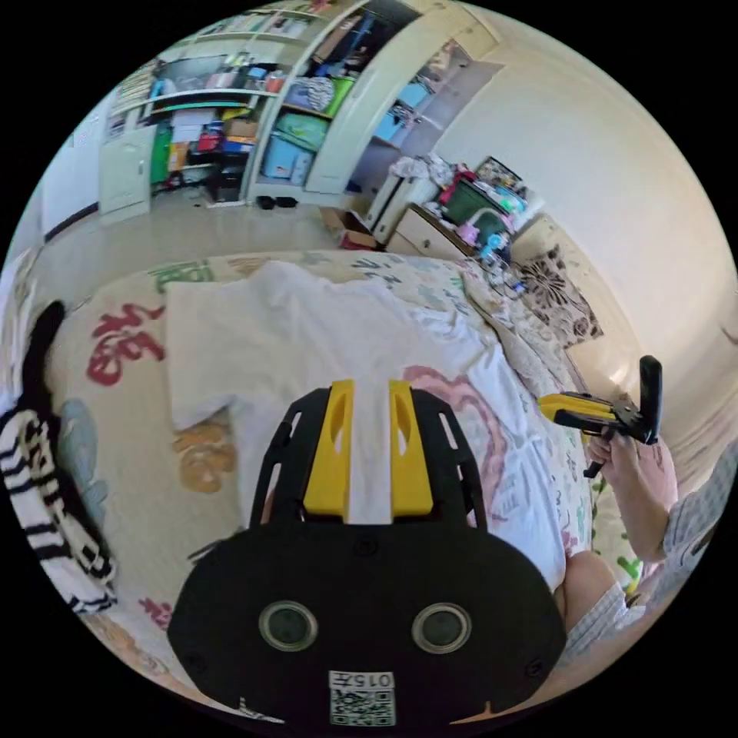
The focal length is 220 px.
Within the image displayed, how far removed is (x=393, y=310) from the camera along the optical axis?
1.315 feet

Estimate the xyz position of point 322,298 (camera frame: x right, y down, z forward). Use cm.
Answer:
(-7.8, -12.3, 32.6)

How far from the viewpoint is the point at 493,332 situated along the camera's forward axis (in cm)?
60.4

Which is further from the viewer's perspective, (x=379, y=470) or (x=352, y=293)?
(x=352, y=293)

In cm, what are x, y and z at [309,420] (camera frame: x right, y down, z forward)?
(-2.7, 1.9, 9.0)

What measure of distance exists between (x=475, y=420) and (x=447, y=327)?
230 millimetres

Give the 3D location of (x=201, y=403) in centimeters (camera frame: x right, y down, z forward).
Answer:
(-16.5, 2.6, 16.9)

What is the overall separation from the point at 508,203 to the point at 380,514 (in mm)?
1628

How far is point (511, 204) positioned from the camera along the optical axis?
0.896m

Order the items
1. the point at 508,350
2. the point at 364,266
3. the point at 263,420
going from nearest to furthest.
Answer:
the point at 263,420 < the point at 364,266 < the point at 508,350

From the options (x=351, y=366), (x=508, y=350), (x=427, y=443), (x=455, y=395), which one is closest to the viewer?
(x=427, y=443)

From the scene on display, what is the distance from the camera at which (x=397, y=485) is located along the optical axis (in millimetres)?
66

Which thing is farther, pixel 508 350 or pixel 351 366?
pixel 508 350

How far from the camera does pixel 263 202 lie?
3.835ft

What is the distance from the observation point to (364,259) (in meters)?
0.473

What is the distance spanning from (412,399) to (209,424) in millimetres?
184

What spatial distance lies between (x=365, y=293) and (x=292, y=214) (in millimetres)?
1568

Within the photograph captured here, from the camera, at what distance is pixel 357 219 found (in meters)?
1.317

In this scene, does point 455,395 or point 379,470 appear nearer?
point 379,470

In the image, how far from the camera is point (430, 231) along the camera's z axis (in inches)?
43.95

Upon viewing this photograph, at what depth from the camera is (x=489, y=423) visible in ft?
1.193

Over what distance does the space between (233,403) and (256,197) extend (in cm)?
183.7

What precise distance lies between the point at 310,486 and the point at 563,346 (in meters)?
1.559
